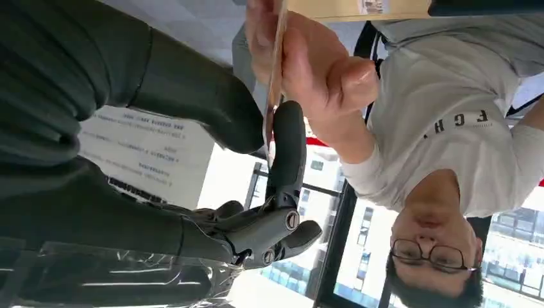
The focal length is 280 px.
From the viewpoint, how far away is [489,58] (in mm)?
648

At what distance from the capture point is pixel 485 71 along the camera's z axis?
64.6 cm

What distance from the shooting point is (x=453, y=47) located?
0.665 meters

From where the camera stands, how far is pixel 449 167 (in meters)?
0.599
